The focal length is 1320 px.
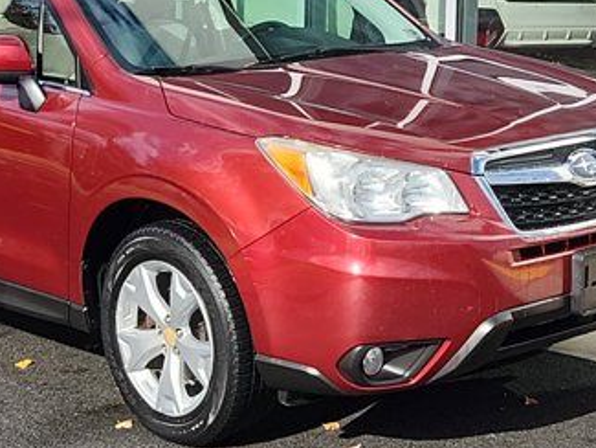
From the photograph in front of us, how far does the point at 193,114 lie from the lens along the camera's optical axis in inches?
164

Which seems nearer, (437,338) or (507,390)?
(437,338)

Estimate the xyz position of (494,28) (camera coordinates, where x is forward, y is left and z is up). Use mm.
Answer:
(9245, -1368, 1364)

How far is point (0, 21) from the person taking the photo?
197 inches

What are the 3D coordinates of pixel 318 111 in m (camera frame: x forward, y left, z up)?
(4.08, -0.06, 0.35)

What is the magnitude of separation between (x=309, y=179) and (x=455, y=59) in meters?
1.36

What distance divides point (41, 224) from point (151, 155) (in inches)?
27.4

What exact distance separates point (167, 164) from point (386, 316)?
0.89 meters

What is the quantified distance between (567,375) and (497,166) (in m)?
1.54

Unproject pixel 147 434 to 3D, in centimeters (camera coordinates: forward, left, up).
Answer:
(455, 52, -73)

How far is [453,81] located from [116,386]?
1725 millimetres

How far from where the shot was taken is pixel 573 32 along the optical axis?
8.76 meters

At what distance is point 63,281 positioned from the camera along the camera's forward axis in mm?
4690

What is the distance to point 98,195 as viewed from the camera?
14.6ft

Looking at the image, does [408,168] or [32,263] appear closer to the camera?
[408,168]

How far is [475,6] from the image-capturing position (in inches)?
367

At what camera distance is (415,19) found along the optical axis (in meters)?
5.65

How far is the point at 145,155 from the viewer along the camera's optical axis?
14.0ft

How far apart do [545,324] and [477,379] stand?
116 cm

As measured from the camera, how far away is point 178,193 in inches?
163

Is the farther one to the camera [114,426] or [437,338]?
[114,426]
